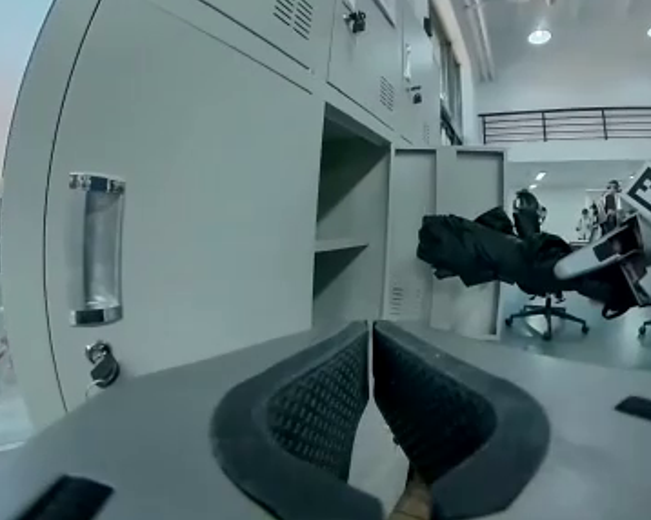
1. Between the closed locker doors at (186, 200) and the umbrella at (488, 250), what's the distance? A rough figure will do. Say it as you would aloud.
Three hundred ninety-three millimetres
2. Between the spot at (377, 68) and the spot at (291, 279), what's the distance? A rough figure will do. Say it as you would aloud.
Four hundred thirty-eight millimetres
3. Between the spot at (357, 293) and the spot at (417, 277), what's the distance? A rough figure will do. Say it as you would aloud.
One hundred fifty-four millimetres
4. Between the spot at (326, 2) and the spot at (448, 195), what's the distance? A rough figure will do. Say it as you would aloud.
Four hundred forty-four millimetres
5. Let me know the depth of the umbrella at (488, 250). A rough figure will do. Say it as you would aloud.
Three hundred seventy millimetres
6. Please report the distance between the lens and the spot at (377, 68). A rough figure will do. Say it as you would aloud.
Four hundred fifty-three millimetres
7. If you measured from the camera, would the closed locker doors at (186, 200) or the spot at (417, 277) be closer?
The closed locker doors at (186, 200)
